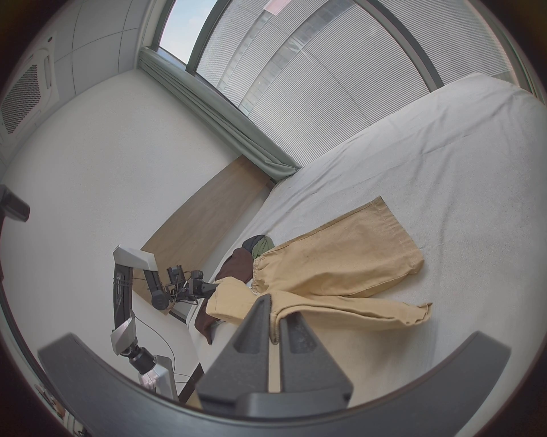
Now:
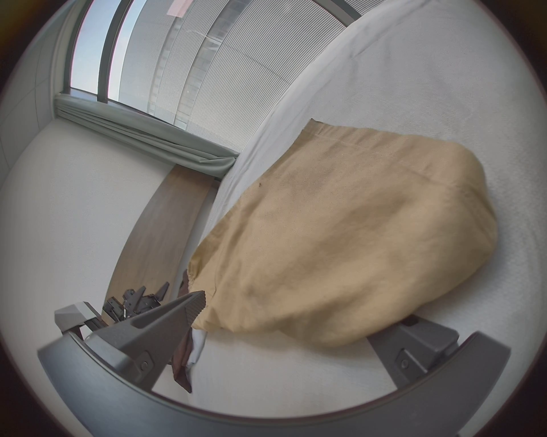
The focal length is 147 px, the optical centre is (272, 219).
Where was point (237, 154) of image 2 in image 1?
[298, 167]
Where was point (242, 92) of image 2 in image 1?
[321, 117]
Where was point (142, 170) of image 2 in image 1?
[211, 149]
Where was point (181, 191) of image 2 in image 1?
[240, 179]
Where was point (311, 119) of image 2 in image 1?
[380, 197]
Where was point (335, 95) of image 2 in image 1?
[399, 185]
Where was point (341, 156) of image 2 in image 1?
[388, 235]
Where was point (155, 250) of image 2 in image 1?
[204, 221]
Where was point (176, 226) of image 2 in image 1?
[228, 208]
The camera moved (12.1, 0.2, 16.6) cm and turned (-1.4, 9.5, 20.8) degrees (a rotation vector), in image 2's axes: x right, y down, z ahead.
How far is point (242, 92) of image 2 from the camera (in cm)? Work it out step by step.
Match in image 1: (321, 117)
Lens distortion: too large to triangulate
Estimated depth ≈ 81.3 cm
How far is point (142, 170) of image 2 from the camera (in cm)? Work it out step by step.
Match in image 1: (211, 149)
Lens distortion: too large to triangulate
Estimated depth ≈ 94.8 cm
